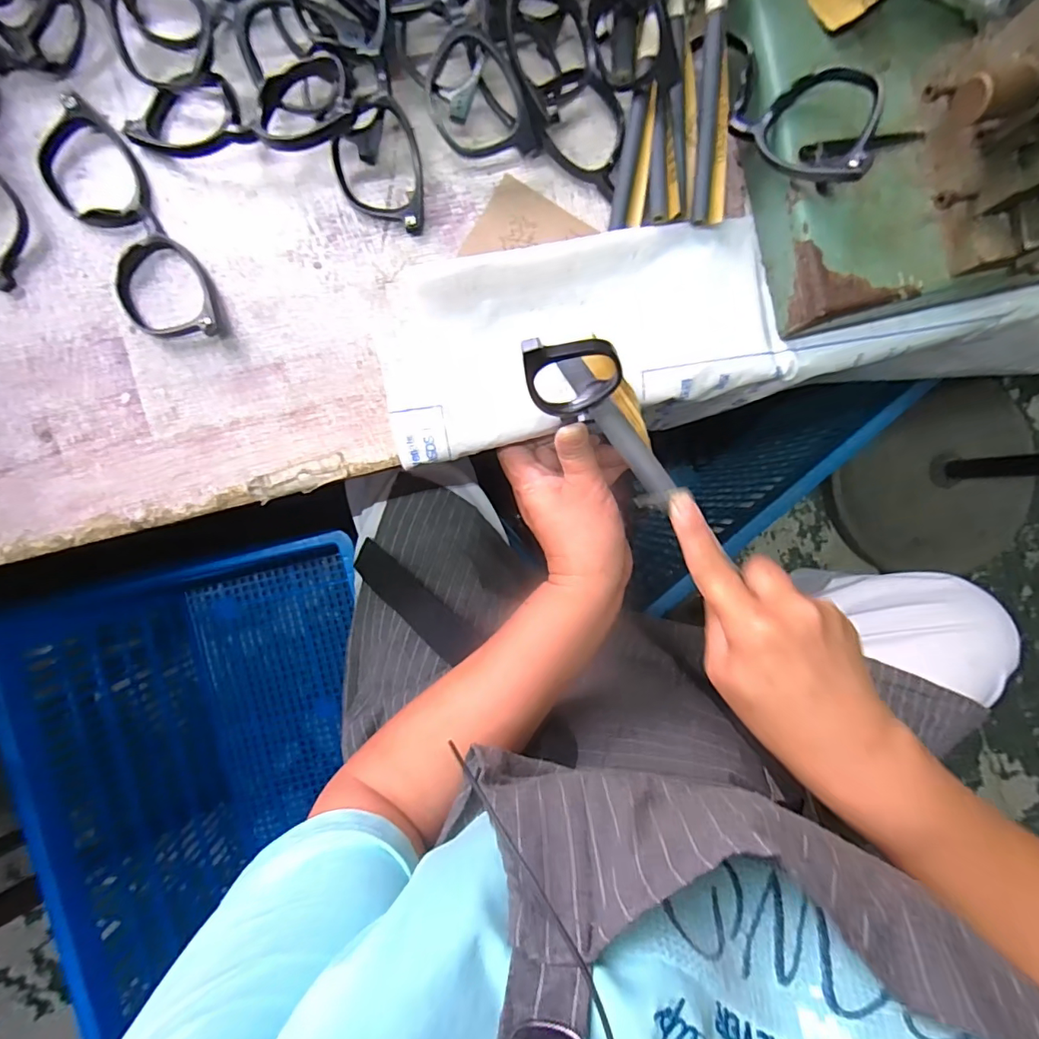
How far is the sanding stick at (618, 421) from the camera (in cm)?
29.0
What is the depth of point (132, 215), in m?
0.276
